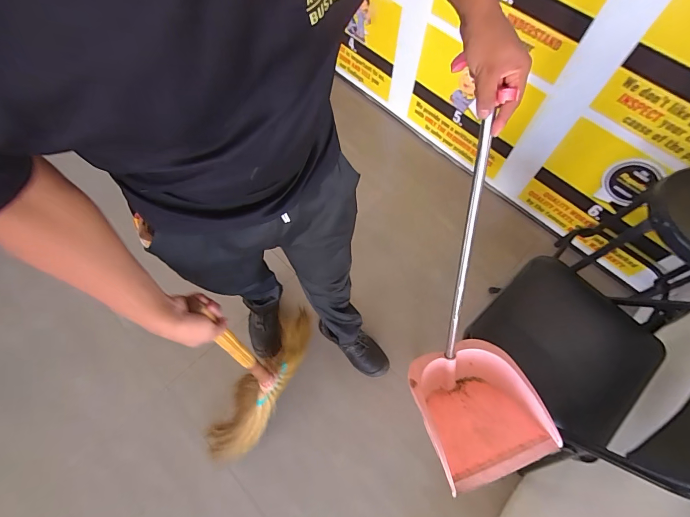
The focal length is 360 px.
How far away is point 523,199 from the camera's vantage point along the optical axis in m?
1.495

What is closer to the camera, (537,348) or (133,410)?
(537,348)

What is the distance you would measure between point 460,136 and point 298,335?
1.076 m

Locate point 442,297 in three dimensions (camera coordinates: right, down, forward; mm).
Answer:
(380, 155, 1398)

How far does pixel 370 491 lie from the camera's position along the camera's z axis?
1.070 m

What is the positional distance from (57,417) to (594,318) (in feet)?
5.736

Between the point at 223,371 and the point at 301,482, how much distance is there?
0.432 metres

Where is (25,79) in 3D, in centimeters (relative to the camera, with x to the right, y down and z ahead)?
(-17.2, -9.6, 19.2)

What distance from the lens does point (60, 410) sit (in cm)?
125.4

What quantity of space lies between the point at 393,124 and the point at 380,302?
875 millimetres

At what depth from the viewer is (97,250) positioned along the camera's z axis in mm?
434

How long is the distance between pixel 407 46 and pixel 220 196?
1.315 meters

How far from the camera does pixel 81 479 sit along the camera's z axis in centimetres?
118.2

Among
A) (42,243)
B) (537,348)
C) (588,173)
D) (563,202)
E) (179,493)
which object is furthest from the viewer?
(563,202)

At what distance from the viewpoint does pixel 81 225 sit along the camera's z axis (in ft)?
1.381

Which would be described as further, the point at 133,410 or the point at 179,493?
the point at 133,410

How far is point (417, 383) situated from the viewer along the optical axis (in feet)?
2.441

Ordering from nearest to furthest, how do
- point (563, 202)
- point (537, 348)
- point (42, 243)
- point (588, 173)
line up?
point (42, 243) < point (537, 348) < point (588, 173) < point (563, 202)

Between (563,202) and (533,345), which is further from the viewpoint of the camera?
(563,202)

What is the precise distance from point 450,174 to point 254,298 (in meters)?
1.033

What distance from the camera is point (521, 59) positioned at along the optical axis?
438 millimetres

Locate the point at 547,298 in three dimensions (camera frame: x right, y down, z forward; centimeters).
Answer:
(56.0, 11.0, 98.5)

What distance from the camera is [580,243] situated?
1418 millimetres
